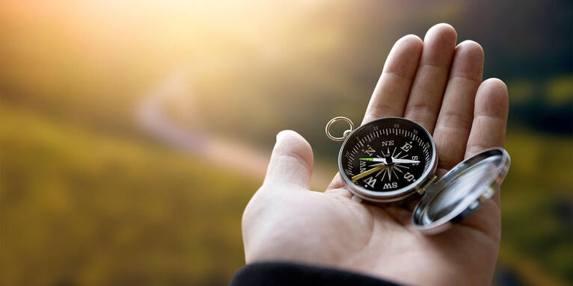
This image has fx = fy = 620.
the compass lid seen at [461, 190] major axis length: 2.0in
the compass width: 1.8in
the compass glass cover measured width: 1.9in
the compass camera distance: 11.8in
